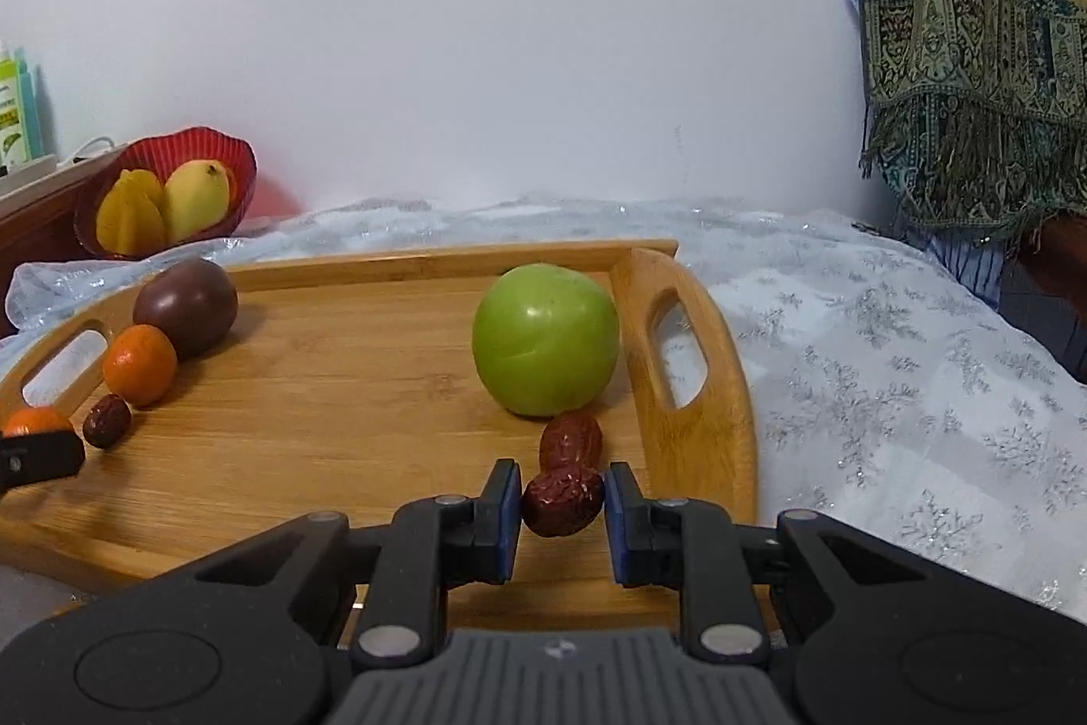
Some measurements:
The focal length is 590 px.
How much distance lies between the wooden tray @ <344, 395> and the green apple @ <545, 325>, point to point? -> 10.7cm
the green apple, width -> 5.6cm
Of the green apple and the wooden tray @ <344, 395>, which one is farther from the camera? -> the wooden tray
